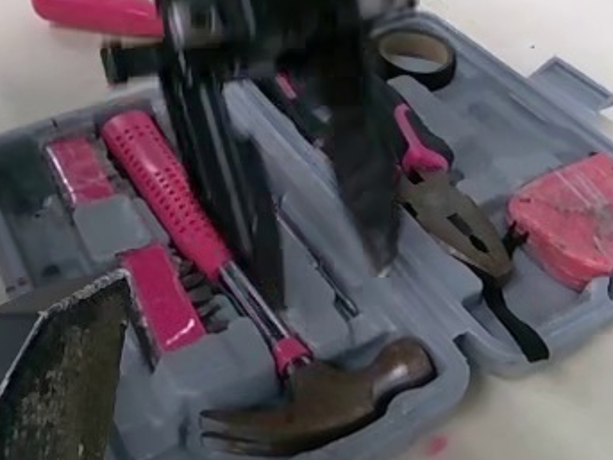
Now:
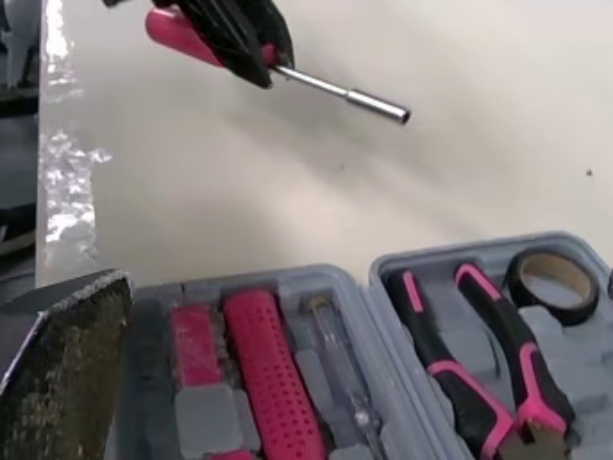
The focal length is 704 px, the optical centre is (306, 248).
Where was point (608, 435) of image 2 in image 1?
[485, 165]
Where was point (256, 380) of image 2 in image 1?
[150, 185]
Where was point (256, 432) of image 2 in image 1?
[161, 228]
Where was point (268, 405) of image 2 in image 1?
[168, 201]
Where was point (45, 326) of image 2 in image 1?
on the gripper
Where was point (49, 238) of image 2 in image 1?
out of view
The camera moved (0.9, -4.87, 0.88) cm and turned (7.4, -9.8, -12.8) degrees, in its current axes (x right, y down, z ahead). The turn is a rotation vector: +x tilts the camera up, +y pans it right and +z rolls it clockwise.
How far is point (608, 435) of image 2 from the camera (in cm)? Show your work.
Same point in image 1: (485, 165)
Lens distortion: small
Without the rotation = (485, 165) rotated by (-7.4, 9.8, 12.8) degrees = (623, 312)
Shift in y = 312 - 435 = -123 px
Pixels from centre = 312 - 248 = 64 px
Depth = (focal length * move down - pixels from centre * move ahead) / shift = (704 * (-4.87) - 64 * 0.88) / (-123) = (-3428.48 - 56.32) / (-123) = -3484.8 / (-123) = 28.3 cm
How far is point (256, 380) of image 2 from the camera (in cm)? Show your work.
Same point in image 1: (150, 185)
Lens distortion: small
Without the rotation = (150, 185) rotated by (-7.4, 9.8, 12.8) degrees = (280, 257)
Shift in y = 257 - 380 = -123 px
Pixels from centre = 257 - 248 = 9 px
Depth = (focal length * move down - pixels from centre * move ahead) / shift = (704 * (-4.87) - 9 * 0.88) / (-123) = (-3428.48 - 7.92) / (-123) = -3436.4 / (-123) = 27.9 cm
